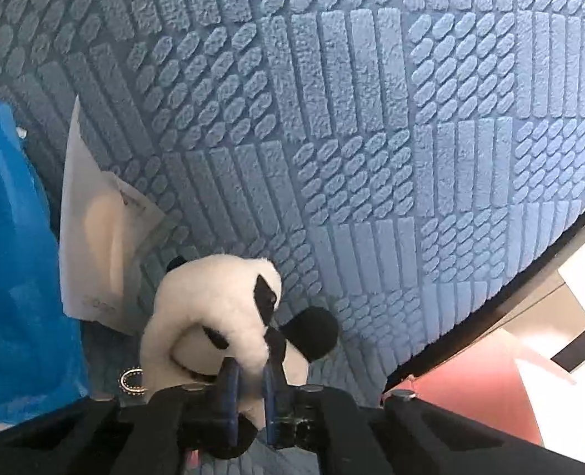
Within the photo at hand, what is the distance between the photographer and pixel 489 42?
16.6 cm

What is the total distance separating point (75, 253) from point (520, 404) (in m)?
0.284

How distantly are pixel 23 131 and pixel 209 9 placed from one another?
0.304 feet

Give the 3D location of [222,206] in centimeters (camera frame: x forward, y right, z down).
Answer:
(21.4, -3.6, -1.6)

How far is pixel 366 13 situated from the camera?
15.3 centimetres

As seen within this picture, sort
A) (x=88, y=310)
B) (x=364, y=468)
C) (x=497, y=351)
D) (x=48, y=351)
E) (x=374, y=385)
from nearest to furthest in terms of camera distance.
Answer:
(x=364, y=468)
(x=48, y=351)
(x=88, y=310)
(x=497, y=351)
(x=374, y=385)

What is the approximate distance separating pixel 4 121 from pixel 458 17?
0.603 feet

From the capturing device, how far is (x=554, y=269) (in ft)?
0.888

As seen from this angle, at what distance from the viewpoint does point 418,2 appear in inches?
5.97

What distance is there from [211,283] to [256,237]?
0.066 m

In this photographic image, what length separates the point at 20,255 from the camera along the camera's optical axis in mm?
117

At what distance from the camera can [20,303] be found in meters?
0.120

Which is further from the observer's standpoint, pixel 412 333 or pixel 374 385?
pixel 374 385

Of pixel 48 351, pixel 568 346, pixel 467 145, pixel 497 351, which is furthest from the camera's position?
pixel 568 346

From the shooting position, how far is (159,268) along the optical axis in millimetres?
225

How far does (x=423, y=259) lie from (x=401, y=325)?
5.9 cm

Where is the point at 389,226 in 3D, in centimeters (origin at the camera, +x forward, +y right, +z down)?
(23.3, 5.5, -0.7)

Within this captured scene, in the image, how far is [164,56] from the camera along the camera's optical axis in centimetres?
15.3

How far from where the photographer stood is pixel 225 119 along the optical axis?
0.180m

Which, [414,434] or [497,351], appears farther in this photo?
[497,351]

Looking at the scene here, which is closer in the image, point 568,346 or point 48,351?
point 48,351

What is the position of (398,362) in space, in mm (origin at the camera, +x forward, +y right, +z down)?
(312, 86, 97)

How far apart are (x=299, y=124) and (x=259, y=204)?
0.050m
